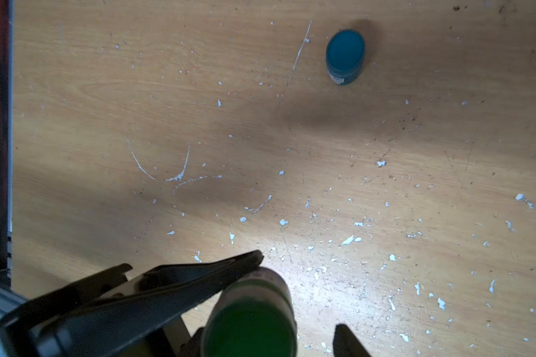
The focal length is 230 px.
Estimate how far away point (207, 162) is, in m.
0.29
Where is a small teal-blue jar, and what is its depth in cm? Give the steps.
Pixel: (345, 52)
Endpoints: (326, 57), (364, 57)
Size in pixels = 364 - 326 = 38 px
Physical size: about 3.2 cm
Distance from the camera = focal length * physical size / size in pixels = 230 * 3.2 / 38 = 19.4 cm
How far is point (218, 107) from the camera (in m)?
0.28
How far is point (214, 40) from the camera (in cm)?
27.1
